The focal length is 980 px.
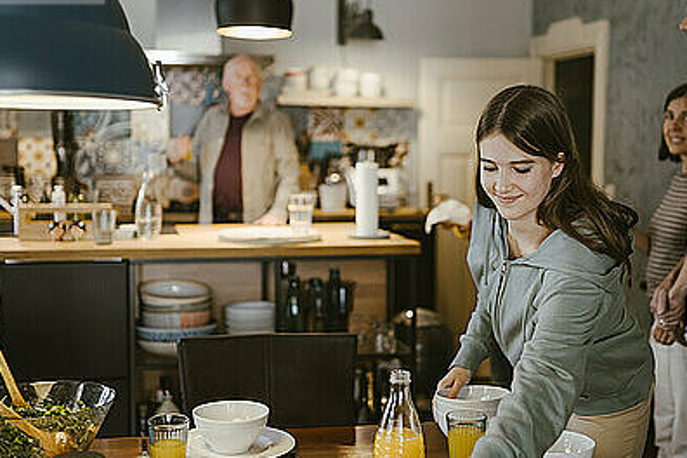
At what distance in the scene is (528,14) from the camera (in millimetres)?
6891

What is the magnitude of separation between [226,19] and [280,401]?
2.17 meters

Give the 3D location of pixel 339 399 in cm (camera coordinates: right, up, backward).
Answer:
(-1, -44, -251)

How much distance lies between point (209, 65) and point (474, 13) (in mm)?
1948

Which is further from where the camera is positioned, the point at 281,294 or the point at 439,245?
the point at 439,245

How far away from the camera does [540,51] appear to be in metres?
6.67

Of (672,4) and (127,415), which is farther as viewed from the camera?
(672,4)

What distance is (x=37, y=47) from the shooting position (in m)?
1.64

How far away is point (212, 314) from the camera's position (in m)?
3.97

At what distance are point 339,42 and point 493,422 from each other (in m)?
5.32

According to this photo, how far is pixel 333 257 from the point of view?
3.91 m

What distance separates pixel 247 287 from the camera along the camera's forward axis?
4.05 metres

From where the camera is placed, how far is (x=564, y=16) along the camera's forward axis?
6.25 m

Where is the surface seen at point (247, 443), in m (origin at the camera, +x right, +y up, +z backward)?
(-0.19, -0.43, -1.96)

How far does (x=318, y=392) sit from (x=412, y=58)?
4623mm

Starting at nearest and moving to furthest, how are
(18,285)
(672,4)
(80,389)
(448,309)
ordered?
(80,389) → (18,285) → (672,4) → (448,309)

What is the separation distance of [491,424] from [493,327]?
2.17 feet

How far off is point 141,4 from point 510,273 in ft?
16.4

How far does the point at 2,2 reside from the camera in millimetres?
1669

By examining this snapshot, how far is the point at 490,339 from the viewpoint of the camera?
2383 mm

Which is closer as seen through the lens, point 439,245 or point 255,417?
point 255,417

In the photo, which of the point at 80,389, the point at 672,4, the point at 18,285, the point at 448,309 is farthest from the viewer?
the point at 448,309

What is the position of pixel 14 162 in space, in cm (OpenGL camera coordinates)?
(-218, 44, -650)
